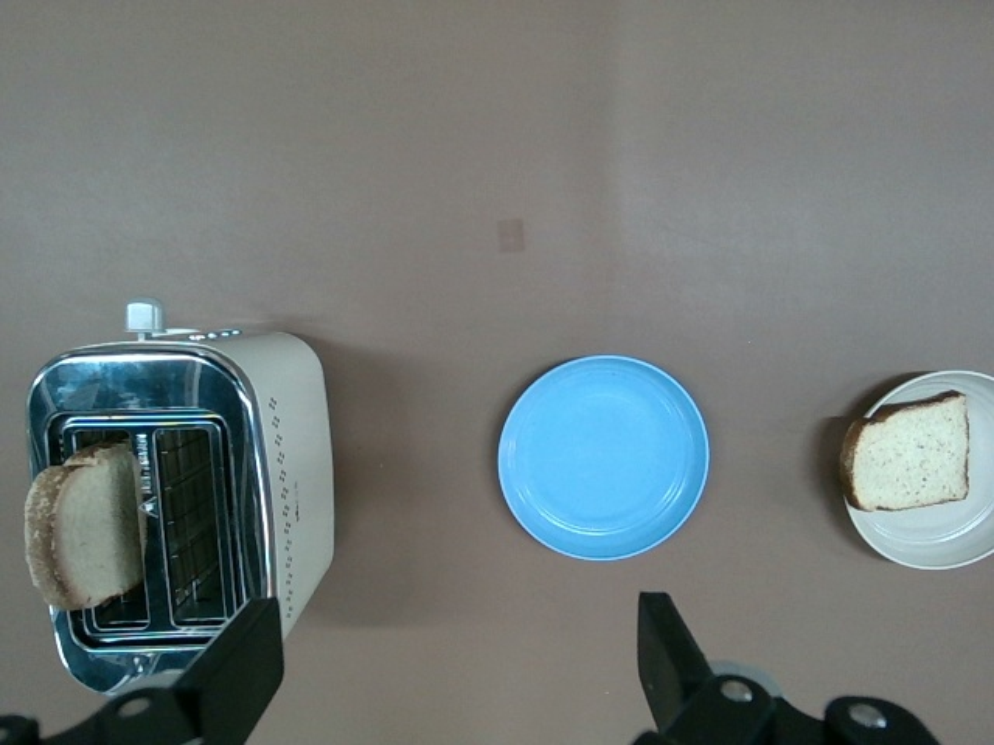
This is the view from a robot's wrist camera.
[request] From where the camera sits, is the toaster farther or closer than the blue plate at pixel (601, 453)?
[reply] closer
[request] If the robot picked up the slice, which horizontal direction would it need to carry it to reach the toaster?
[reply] left
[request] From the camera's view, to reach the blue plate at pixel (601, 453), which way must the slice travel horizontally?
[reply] left
